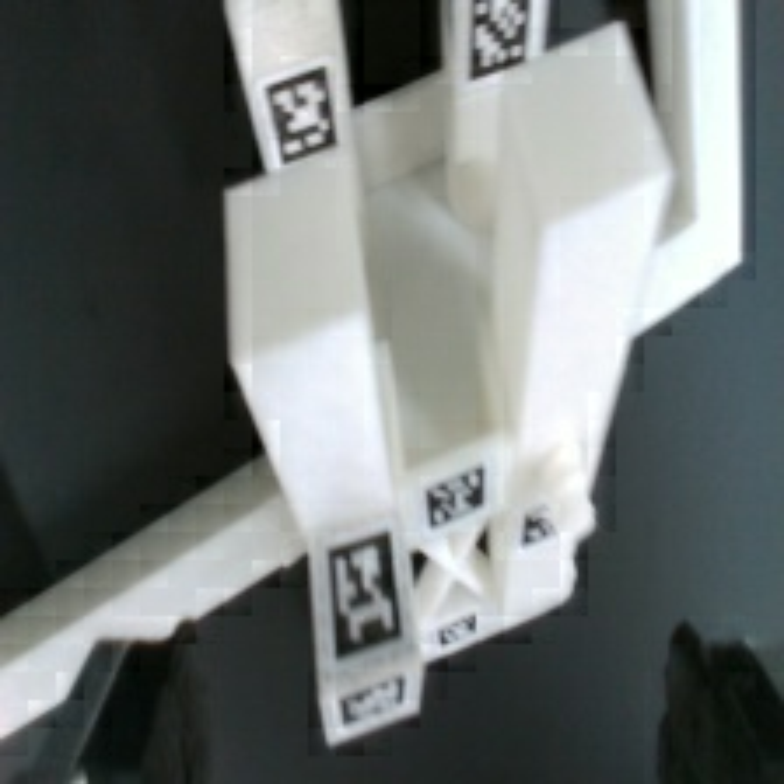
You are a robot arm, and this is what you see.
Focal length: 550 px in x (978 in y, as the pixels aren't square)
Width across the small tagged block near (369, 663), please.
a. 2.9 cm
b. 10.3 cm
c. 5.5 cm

a

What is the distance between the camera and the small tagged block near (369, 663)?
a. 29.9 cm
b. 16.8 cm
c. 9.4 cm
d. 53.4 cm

b

